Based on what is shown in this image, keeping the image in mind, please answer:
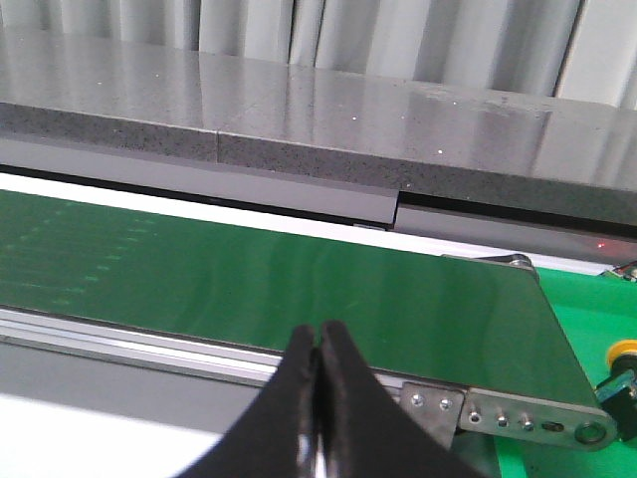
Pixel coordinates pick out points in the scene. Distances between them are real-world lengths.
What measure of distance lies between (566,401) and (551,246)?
1.197 feet

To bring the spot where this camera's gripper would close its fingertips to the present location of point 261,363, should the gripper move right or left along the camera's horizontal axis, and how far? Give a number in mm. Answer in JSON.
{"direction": "left", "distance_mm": 34}

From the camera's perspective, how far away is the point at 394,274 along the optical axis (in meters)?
0.375

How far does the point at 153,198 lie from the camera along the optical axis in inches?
24.05

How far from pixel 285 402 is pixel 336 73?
105.1 cm

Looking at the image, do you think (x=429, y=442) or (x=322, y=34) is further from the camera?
(x=322, y=34)

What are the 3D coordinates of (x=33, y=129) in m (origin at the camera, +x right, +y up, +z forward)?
(-0.348, 0.120, 0.610)

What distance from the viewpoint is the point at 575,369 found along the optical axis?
0.295m

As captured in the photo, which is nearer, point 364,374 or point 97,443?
point 364,374

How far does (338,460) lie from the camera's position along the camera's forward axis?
0.231ft

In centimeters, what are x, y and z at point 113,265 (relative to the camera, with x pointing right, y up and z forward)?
(-14.2, -2.7, 34.8)

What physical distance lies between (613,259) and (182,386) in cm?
51.6

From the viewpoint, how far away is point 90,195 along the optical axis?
598 mm

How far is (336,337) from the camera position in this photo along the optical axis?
10.4 centimetres

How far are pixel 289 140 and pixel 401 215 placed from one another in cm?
16.6

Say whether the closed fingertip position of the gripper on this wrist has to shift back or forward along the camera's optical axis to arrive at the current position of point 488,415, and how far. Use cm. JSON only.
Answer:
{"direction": "forward", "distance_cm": 15.4}

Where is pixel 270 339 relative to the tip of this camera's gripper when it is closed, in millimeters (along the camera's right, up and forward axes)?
(-30, -35, 177)

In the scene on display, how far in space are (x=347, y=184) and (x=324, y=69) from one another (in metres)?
0.586

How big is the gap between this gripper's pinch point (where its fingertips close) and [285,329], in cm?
19.0

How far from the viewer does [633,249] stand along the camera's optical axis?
58.3 cm

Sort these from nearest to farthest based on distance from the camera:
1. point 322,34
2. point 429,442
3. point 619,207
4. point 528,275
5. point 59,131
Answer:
point 429,442, point 528,275, point 619,207, point 59,131, point 322,34

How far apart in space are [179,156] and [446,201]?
32.9 centimetres

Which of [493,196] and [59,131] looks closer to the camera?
[493,196]

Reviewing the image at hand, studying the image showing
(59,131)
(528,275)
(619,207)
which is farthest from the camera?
(59,131)

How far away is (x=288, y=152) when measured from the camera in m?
0.576

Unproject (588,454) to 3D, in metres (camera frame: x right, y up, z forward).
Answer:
(0.182, -0.151, 0.329)

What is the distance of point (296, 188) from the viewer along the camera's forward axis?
0.604m
